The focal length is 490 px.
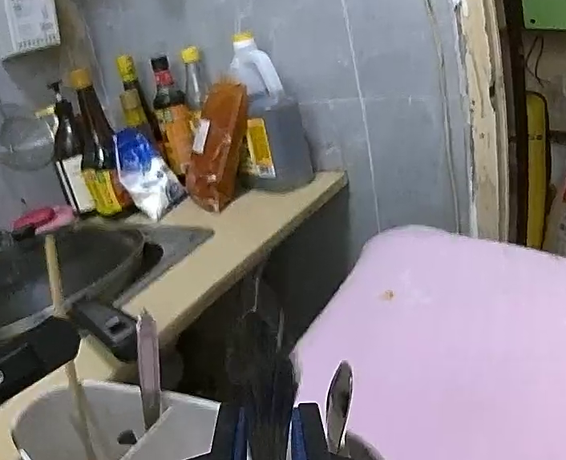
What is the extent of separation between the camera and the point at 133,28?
2.858 feet

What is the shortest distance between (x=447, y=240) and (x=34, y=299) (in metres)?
0.474

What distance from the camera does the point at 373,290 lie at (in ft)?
1.456

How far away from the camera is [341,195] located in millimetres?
825

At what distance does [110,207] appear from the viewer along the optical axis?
792 millimetres

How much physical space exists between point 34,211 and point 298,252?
518 mm

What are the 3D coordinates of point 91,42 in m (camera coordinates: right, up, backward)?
(-0.394, 0.408, -0.934)

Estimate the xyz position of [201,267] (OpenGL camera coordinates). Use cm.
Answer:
(-9.7, -4.4, -58.5)

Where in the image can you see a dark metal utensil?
(264,397)

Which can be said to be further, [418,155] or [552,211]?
[552,211]

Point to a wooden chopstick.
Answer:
(71, 373)

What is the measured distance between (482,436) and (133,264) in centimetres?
45.8

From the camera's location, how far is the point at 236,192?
799 millimetres

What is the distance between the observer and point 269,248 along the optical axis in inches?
24.57

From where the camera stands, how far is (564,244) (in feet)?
4.865

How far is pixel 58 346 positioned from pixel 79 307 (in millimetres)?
309

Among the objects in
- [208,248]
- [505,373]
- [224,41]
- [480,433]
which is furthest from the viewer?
[224,41]

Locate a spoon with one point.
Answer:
(340, 406)

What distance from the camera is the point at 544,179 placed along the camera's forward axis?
1.530 m

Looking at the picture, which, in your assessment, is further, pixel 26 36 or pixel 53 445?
pixel 26 36
